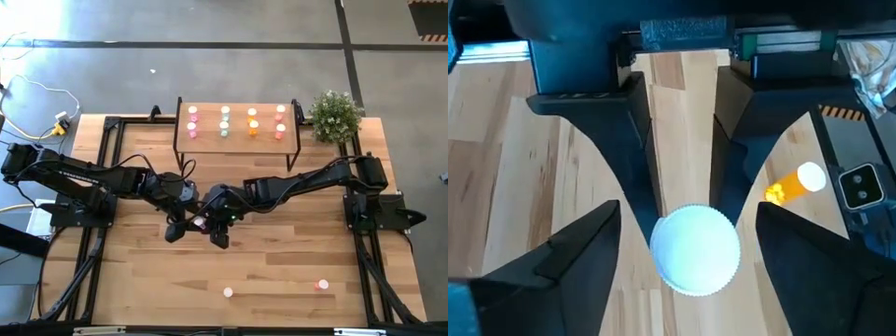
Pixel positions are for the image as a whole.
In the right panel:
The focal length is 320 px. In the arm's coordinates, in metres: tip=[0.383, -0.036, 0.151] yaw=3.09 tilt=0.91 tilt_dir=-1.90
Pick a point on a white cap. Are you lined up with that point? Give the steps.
White cap: at (694, 247)
Spot straight below the gripper: (606, 287)
Gap right in the picture ~ -0.004 m
Gap up in the picture ~ -0.012 m, after correcting for the viewing angle (in raw pixels, the point is above the landing spot)
Picture right, in the arm's axes = (cos(yaw), sin(yaw)) = (cos(3.09), sin(3.09)) = (-0.999, 0.052)
Picture up, in the arm's axes = (-sin(yaw), cos(yaw)) = (-0.052, -0.999)
Move = gap right * picture right + gap up * picture up = -0.004 * (-0.999, 0.052) + (-0.012) * (-0.052, -0.999) = (0.005, 0.012) m
Goal = tip + move = (0.383, -0.036) + (0.005, 0.012) = (0.388, -0.024) m
Distance to move = sqrt(0.005**2 + 0.012**2) = 0.013 m
Lined up (within 0.02 m)? 0.013 < 0.02, so yes
